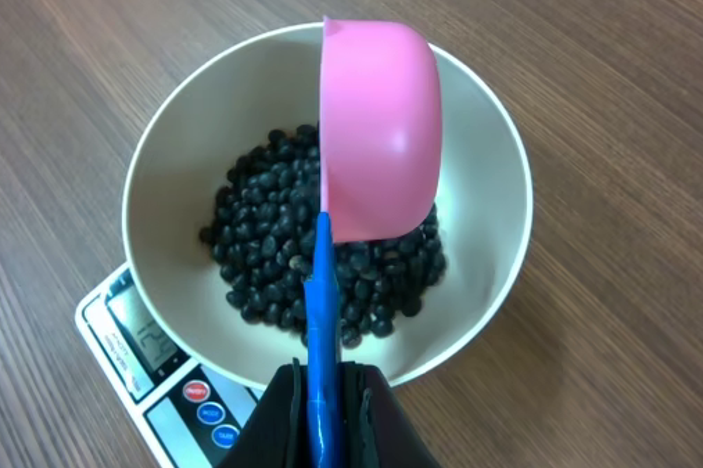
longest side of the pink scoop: 6.7 cm.
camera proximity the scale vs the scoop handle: The scoop handle.
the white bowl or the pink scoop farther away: The white bowl.
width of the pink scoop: 3.4 cm.
